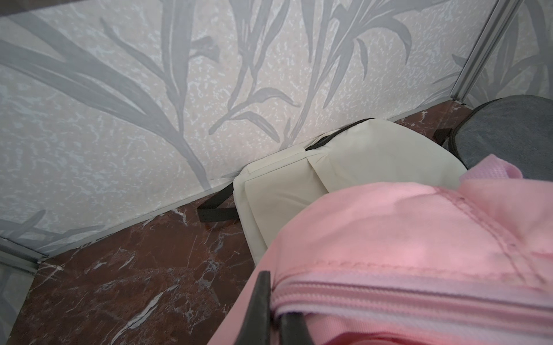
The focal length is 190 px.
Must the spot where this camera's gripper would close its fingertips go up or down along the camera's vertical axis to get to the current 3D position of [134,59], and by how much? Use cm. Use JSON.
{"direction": "up", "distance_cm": 21.0}

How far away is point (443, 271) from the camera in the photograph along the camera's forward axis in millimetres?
66

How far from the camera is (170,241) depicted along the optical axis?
39.5 centimetres

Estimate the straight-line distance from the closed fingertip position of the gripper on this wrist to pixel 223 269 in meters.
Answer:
0.29

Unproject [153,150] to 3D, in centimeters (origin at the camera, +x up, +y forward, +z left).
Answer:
(4.0, 38.9, 24.5)

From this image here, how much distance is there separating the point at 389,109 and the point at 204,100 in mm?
519

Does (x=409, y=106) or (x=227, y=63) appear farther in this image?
(x=409, y=106)

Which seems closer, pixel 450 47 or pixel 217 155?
pixel 217 155

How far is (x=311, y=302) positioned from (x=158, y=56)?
1.218ft

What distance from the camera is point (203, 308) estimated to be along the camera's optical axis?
1.022ft

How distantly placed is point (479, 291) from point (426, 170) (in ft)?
1.24

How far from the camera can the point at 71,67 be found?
0.27 meters

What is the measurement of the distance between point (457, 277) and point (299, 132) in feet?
1.49

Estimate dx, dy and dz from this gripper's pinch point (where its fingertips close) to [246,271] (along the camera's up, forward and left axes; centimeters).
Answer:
(-11.4, 24.4, 5.1)

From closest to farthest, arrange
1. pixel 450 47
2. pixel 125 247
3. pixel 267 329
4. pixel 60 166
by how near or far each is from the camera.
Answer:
1. pixel 267 329
2. pixel 60 166
3. pixel 125 247
4. pixel 450 47

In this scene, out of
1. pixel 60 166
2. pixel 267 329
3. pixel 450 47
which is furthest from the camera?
pixel 450 47

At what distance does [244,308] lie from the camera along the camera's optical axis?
0.09 m

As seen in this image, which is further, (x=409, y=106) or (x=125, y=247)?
(x=409, y=106)

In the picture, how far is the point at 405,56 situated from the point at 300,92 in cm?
28.7

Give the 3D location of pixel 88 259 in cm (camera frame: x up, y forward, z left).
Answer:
(-16.9, 39.4, 38.1)

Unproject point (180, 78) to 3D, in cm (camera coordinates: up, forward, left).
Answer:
(14.9, 33.1, 16.3)

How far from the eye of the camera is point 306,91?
1.434 feet

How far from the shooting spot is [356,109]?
20.72 inches

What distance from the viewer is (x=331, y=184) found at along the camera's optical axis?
0.39 metres

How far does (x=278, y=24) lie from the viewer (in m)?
0.34

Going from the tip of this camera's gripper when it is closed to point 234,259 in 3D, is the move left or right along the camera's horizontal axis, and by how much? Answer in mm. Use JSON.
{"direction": "left", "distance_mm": 75}

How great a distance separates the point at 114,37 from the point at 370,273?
1.280ft
